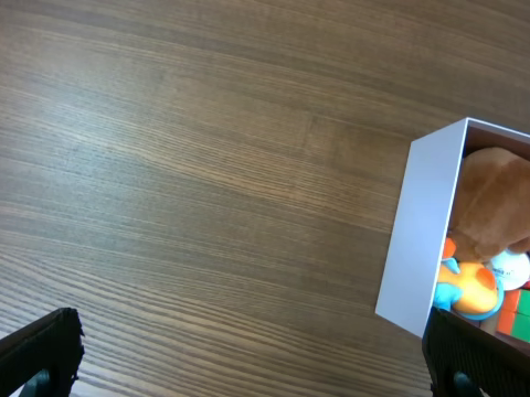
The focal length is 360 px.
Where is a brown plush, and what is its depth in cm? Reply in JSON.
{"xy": [505, 204], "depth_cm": 31.0}
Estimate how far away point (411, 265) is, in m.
0.332
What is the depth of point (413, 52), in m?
0.408
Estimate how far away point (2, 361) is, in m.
0.067
